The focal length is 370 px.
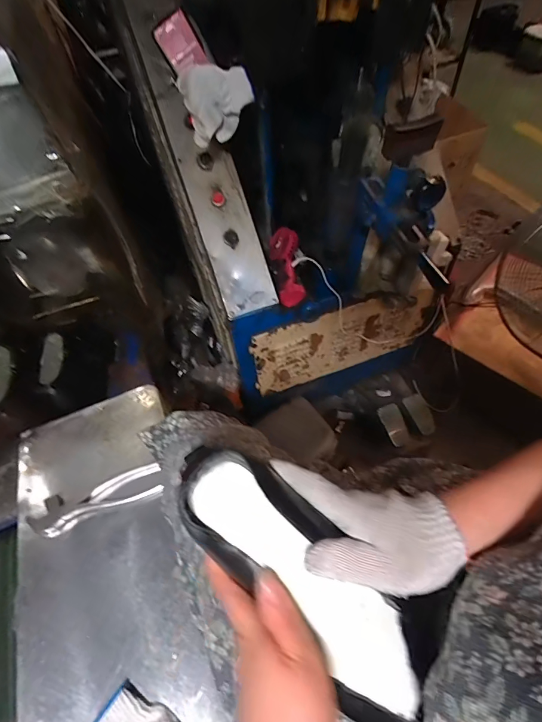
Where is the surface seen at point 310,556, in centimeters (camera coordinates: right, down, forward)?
(2.9, 14.3, 27.2)

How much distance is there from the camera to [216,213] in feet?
2.792

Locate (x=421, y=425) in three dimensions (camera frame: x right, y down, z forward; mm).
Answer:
(537, 232, 1329)

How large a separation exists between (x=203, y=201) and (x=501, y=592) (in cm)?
84.2

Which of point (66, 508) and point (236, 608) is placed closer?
point (236, 608)

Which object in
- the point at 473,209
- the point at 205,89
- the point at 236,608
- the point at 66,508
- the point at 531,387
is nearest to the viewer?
the point at 236,608

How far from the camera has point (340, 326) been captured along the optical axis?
103.5 centimetres

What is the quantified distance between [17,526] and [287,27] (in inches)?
35.31

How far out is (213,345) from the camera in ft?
3.861

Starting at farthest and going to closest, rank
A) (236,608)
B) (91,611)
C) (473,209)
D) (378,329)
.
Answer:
(473,209), (378,329), (91,611), (236,608)

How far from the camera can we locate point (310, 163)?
99.3cm

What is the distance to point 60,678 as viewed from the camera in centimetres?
40.8

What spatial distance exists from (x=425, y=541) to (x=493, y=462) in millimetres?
1218

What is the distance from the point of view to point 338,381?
1456 millimetres

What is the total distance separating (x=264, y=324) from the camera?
3.018 ft

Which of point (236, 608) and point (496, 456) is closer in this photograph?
point (236, 608)

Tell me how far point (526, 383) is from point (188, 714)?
1.322 m

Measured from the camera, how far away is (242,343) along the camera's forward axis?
956 mm

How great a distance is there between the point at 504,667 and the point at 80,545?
1.585 ft

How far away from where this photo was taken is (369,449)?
1302 millimetres

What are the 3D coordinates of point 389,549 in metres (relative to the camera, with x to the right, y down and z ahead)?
(0.086, 0.137, 0.270)

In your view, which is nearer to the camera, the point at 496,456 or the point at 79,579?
the point at 79,579

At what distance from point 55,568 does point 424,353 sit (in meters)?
1.323
